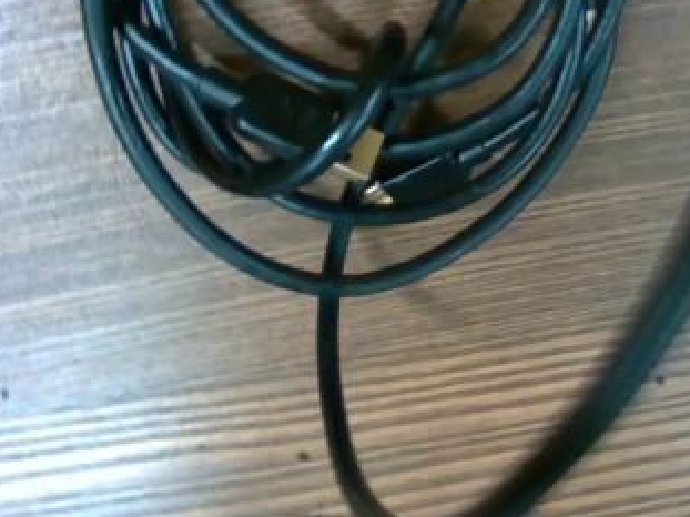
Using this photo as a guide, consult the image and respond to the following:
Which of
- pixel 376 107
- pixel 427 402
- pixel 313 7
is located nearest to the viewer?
pixel 376 107

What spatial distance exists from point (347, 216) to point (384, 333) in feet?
0.17

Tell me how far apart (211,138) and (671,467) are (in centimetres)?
19.0

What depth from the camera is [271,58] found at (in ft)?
0.55

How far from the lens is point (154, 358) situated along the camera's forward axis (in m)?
0.22

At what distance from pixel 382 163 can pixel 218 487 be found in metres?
0.13

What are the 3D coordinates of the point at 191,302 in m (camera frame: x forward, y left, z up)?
(0.214, 0.043, -0.013)

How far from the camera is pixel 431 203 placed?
18.2 centimetres

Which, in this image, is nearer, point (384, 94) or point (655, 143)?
point (384, 94)

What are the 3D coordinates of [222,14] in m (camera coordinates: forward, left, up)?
(0.166, 0.026, 0.054)

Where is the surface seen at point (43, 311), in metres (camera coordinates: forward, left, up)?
(0.214, 0.085, -0.015)

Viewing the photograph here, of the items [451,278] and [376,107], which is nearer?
[376,107]

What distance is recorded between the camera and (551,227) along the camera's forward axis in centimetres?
20.6

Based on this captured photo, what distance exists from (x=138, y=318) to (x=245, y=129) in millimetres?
77

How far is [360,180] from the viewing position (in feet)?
0.58

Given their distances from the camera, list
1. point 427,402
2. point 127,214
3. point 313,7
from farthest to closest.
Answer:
point 427,402 > point 127,214 > point 313,7

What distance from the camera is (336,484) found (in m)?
0.24

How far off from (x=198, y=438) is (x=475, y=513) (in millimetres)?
99

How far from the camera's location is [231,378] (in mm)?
224

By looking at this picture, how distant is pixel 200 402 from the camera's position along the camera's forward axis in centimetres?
22.7

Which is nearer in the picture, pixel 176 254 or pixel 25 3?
pixel 25 3

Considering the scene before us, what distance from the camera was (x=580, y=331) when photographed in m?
0.22

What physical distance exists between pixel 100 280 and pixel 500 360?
120 mm
